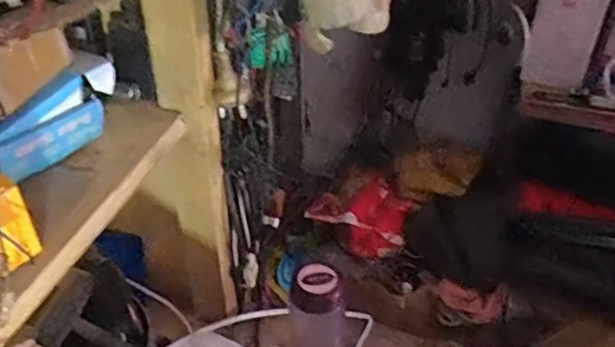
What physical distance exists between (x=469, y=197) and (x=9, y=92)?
155.8 centimetres

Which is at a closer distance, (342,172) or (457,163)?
(457,163)

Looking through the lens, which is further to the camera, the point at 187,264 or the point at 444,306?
the point at 444,306

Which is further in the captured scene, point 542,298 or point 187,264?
point 542,298

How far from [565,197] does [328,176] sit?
106.5cm

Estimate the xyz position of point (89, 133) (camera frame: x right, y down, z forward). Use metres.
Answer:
(-0.209, -0.038, 0.568)

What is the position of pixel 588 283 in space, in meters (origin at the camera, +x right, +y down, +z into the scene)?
(0.830, 0.324, 1.749)

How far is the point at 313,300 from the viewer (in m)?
0.642

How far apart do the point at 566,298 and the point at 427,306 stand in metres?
0.400

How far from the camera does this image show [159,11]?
1.863 ft

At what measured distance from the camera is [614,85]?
166.6cm

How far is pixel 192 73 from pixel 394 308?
1.443 meters

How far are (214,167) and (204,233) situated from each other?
0.324ft

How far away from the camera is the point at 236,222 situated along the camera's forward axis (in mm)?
757

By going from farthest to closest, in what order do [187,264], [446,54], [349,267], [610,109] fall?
[446,54], [349,267], [610,109], [187,264]

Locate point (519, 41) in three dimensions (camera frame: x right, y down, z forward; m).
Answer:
(0.754, -0.467, 2.117)

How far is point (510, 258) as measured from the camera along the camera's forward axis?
5.871 feet

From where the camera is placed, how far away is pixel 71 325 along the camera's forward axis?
2.240ft

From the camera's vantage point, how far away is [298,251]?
2.068 meters

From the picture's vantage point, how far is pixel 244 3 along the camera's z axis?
56.3 centimetres

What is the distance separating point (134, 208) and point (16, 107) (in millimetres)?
314

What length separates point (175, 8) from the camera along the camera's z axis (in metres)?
0.557

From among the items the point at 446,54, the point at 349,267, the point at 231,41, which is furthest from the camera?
the point at 446,54
